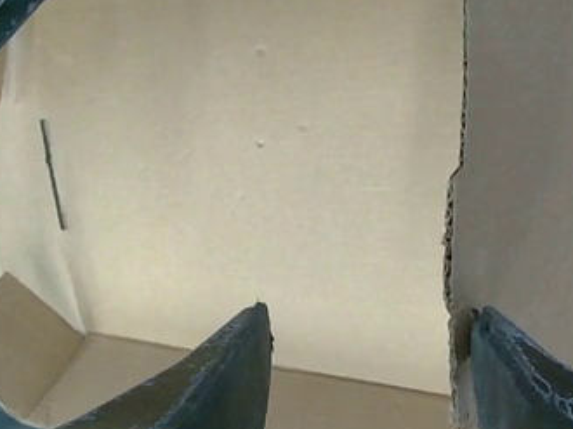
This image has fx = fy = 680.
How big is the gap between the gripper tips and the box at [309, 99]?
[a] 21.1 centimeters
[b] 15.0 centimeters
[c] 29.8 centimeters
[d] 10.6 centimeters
[b]
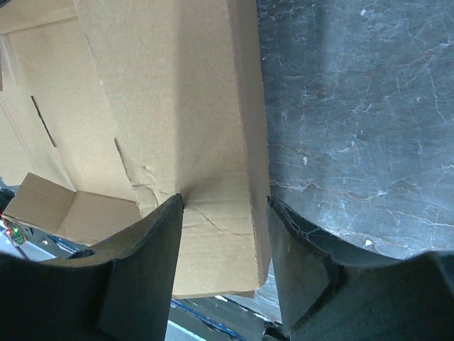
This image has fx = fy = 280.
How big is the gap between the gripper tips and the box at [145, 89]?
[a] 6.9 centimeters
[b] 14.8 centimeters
[a]
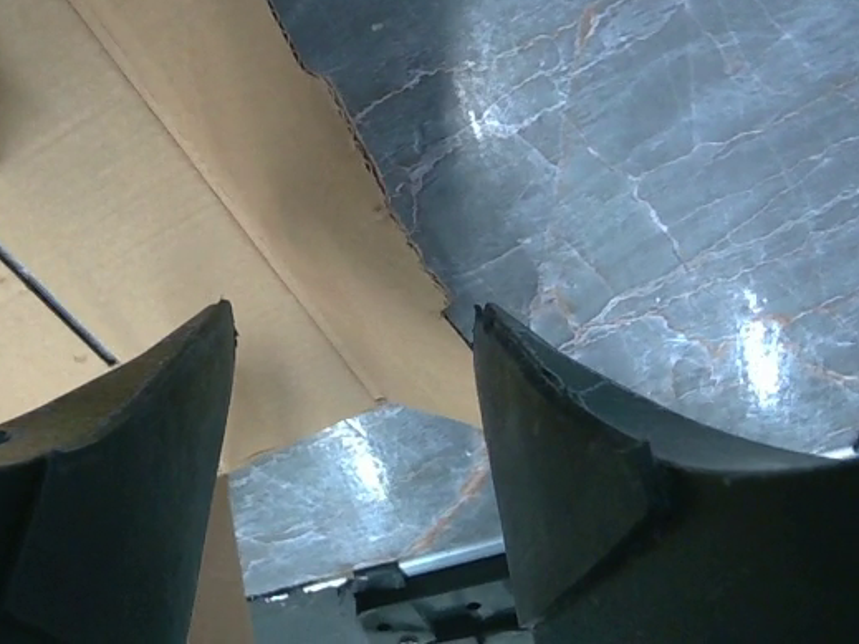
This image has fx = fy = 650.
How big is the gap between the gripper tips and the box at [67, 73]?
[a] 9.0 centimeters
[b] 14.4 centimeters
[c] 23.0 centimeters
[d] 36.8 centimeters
[a]
